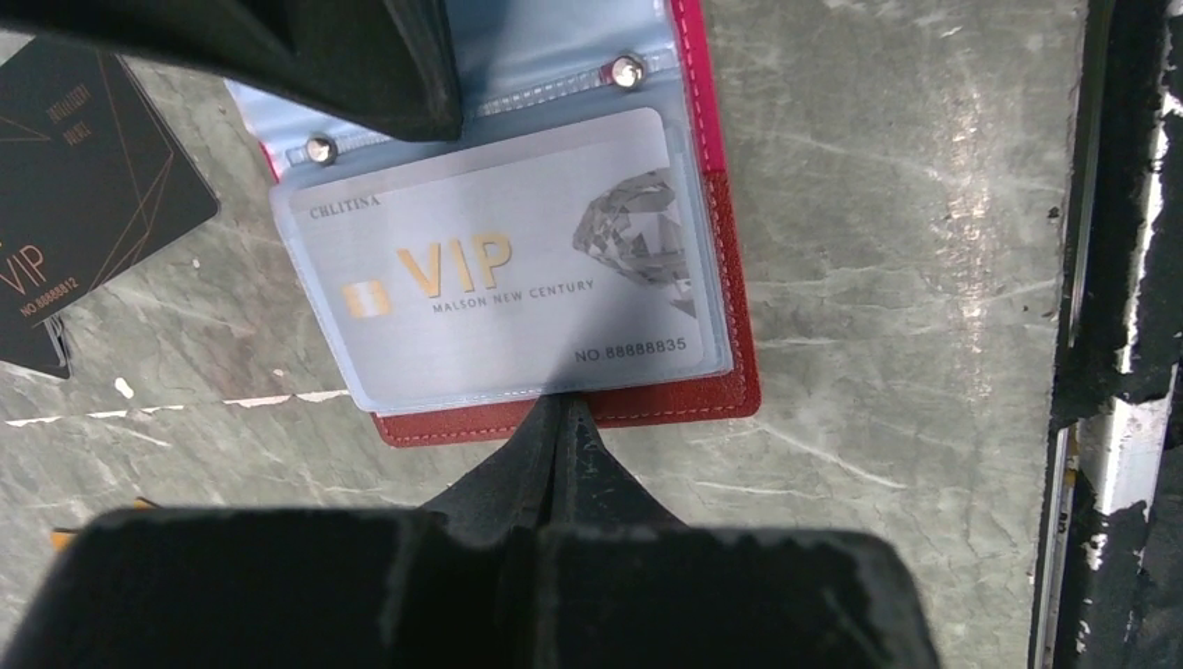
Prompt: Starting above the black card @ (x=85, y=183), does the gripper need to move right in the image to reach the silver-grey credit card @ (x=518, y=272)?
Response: yes

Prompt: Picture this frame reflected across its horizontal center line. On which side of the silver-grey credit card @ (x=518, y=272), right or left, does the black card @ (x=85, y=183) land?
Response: left

